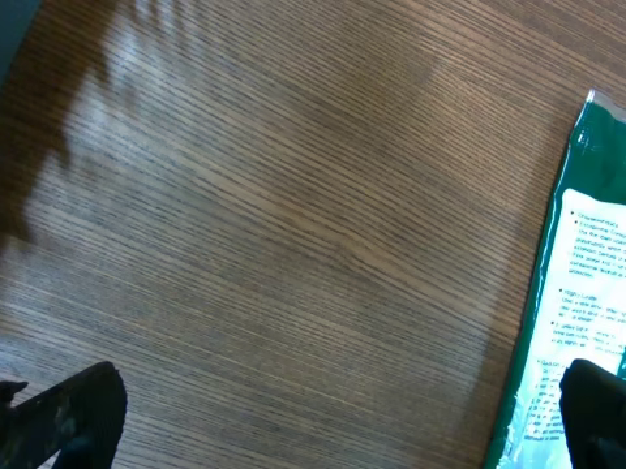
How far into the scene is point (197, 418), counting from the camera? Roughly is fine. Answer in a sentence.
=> The camera is 19 cm from point (197, 418).
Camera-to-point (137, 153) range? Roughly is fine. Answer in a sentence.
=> I'd estimate 18 cm.
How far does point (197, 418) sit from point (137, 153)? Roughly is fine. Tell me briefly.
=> About 12 cm.
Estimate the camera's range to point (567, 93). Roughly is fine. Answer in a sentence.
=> It's about 19 cm away.
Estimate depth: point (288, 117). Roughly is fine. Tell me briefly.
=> Looks like 18 cm.
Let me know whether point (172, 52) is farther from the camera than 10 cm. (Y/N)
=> Y
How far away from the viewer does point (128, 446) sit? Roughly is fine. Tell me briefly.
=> 19 cm from the camera.
